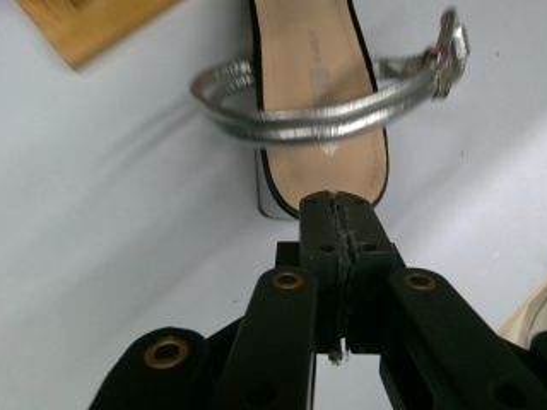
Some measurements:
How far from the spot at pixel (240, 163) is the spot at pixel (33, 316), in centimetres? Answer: 12.4 cm
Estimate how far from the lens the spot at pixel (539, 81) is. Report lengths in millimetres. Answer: 214 mm
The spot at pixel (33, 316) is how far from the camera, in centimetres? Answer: 18.6 cm
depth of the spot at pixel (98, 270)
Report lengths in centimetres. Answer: 19.0 cm
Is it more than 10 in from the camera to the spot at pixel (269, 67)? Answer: no
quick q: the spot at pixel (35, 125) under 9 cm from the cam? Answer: no
